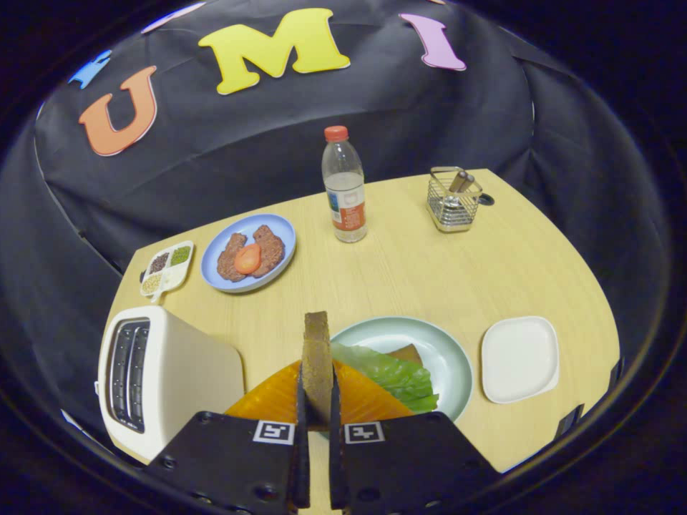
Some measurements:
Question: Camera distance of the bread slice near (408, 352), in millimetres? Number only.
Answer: 251

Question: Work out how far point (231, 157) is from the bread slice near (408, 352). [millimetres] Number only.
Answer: 657

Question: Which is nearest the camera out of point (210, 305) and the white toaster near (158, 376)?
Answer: white toaster near (158, 376)

